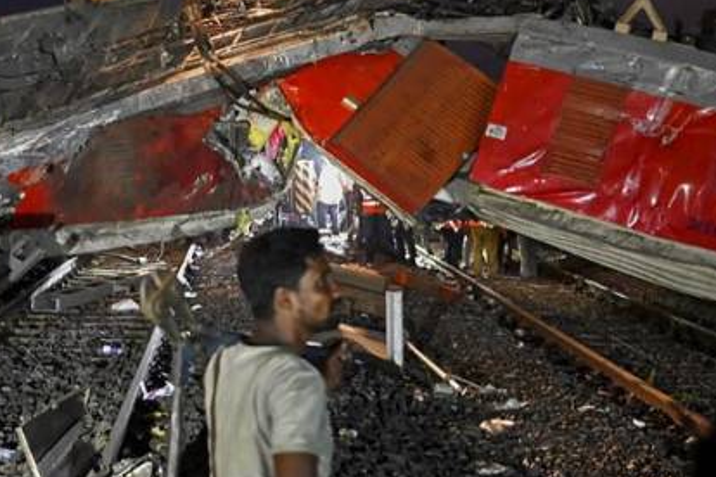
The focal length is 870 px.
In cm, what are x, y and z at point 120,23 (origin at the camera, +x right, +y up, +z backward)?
(-370, 335, -1309)

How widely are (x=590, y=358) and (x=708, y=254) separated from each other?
1.80m

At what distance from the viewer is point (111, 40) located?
42.5 ft

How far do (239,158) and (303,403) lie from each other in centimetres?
1037

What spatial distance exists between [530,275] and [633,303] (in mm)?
2375

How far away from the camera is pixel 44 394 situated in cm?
665

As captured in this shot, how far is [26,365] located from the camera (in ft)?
24.5

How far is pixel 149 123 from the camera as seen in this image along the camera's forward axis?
450 inches

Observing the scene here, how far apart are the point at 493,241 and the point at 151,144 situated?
539 cm

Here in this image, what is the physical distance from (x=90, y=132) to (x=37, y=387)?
196 inches

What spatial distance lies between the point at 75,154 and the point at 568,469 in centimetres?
796

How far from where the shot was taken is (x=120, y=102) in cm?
1050

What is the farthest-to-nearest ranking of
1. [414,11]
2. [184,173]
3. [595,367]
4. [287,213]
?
[287,213] → [184,173] → [414,11] → [595,367]

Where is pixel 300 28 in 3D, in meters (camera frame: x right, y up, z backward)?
(-0.67, 2.43, -9.89)

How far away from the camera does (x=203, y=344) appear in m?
2.40

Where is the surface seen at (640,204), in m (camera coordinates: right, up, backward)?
(2.69, 0.34, -8.74)

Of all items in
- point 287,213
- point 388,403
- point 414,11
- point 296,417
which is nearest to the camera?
point 296,417

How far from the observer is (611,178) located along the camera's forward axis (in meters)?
8.77

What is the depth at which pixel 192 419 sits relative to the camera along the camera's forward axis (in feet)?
19.6

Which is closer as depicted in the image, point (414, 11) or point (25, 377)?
point (25, 377)

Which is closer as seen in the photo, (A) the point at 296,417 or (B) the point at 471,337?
(A) the point at 296,417

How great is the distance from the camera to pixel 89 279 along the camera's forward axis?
37.8 feet

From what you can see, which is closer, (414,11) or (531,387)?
(531,387)
